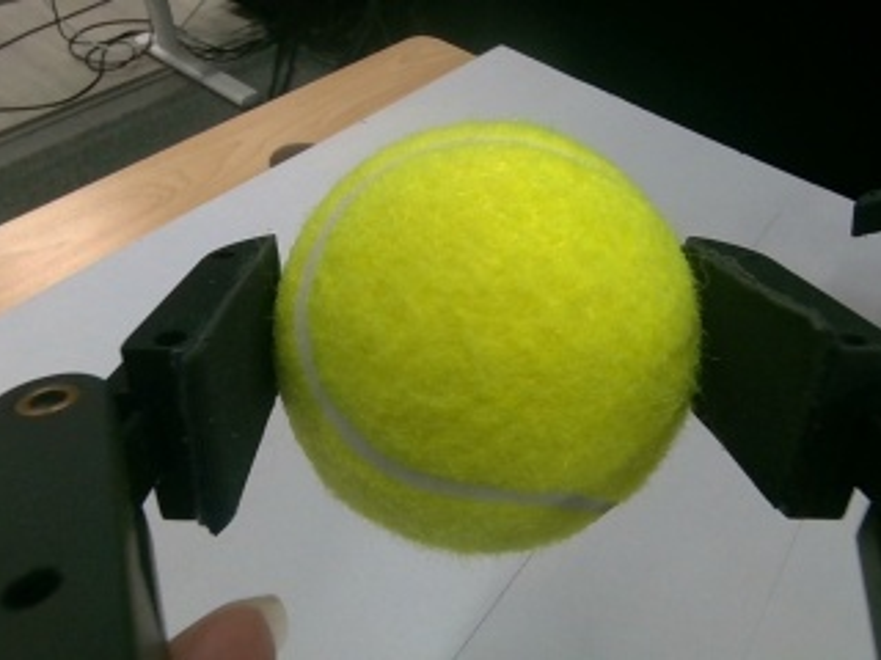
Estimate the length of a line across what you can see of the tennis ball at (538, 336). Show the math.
Real size ≈ 6.7 cm
Endpoints: (276, 336), (700, 336)
Apparent size = 700 - 276 = 424 px
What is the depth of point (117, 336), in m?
0.322
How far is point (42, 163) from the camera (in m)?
1.500
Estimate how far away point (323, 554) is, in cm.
25.9
